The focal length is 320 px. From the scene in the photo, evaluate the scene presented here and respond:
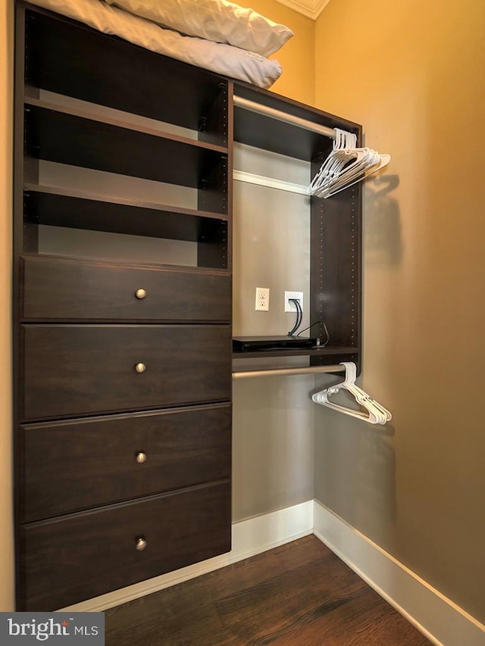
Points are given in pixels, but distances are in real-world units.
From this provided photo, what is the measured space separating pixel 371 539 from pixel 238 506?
2.03ft

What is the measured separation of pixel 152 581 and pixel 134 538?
0.60 metres

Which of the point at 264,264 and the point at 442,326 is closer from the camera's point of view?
the point at 442,326

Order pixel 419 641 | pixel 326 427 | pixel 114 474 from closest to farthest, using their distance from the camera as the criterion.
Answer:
pixel 114 474 → pixel 419 641 → pixel 326 427

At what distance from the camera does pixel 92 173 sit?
124cm

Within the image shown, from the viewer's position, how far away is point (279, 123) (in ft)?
4.42

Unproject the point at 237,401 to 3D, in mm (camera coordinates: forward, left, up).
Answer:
(1547, 24, -379)

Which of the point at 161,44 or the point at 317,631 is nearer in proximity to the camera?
the point at 161,44

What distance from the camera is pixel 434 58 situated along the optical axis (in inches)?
44.8

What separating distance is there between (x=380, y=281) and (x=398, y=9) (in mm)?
1082

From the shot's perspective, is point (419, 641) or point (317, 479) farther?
point (317, 479)

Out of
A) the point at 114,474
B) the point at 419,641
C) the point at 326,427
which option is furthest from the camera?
the point at 326,427

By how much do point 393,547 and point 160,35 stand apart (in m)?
2.06

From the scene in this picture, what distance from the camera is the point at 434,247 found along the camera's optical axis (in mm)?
1148

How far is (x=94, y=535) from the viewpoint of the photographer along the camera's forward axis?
3.09 ft

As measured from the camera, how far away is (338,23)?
5.21ft

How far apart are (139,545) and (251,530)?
2.56 ft

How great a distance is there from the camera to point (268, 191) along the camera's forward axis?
160 cm

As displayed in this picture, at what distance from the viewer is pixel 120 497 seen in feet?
3.19

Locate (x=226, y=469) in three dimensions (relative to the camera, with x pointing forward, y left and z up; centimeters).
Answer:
(112, 5, -52)

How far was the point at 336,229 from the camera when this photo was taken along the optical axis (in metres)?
1.55

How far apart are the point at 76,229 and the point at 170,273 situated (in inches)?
19.3

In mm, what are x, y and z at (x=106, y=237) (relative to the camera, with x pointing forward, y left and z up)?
(1267, 541, 341)
